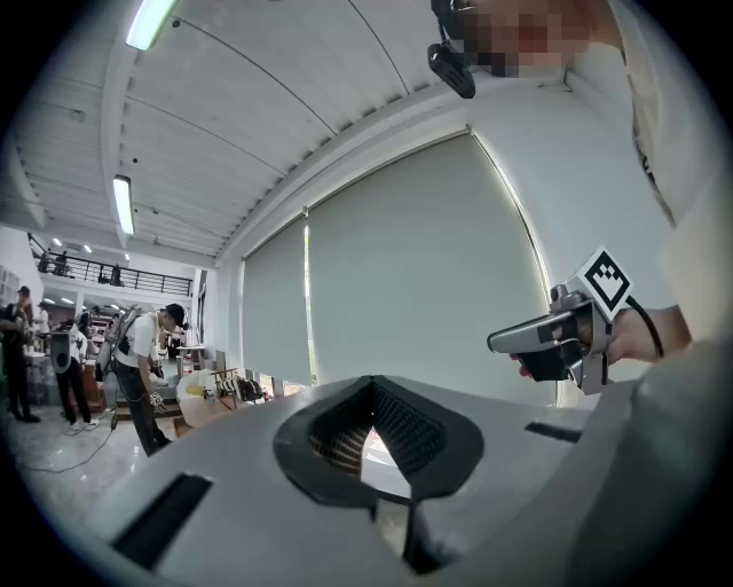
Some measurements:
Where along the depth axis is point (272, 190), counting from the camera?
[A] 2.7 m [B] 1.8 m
B
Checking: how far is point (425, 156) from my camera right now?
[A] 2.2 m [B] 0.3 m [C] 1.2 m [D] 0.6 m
C
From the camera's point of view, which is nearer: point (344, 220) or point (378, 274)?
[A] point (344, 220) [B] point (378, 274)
B
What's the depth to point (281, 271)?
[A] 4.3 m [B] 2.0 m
B
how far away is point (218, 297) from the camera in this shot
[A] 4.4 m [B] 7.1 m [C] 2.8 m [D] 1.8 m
C
